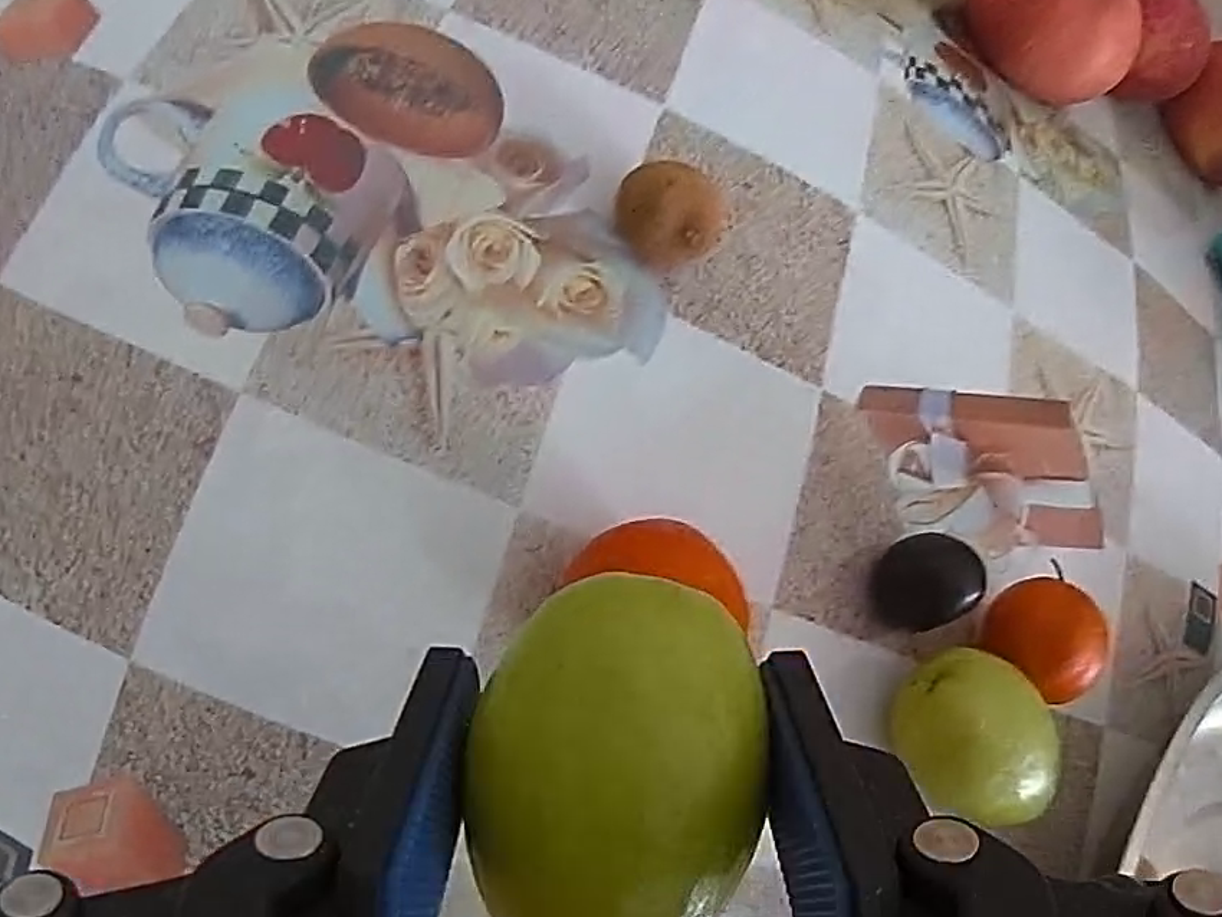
Which would a lidar pulse from the camera bounce back from sooner: the green fruit @ 617,733 or the small brown fruit @ 664,207? the green fruit
In 'the green fruit @ 617,733 is ___ the camera than the small brown fruit @ 664,207', which phrase, farther from or closer to, would make the sentence right? closer to
